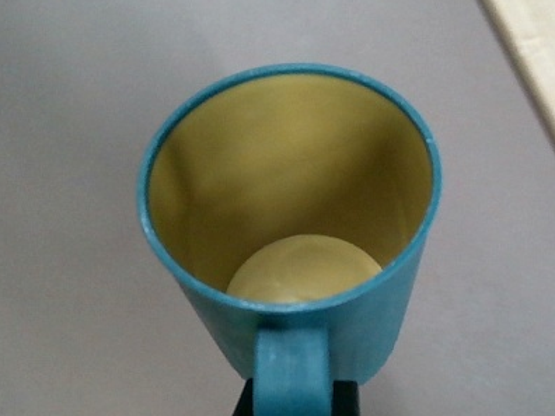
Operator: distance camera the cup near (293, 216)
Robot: Approximately 8.3 in.
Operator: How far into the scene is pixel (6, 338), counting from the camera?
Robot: Pixel (6, 338) sits about 15.7 in away.
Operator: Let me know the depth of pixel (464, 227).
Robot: Roughly 14.6 in from the viewpoint.
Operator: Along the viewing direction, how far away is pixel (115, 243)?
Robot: Looks like 15.6 in.
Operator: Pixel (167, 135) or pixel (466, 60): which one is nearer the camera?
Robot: Pixel (167, 135) is closest.
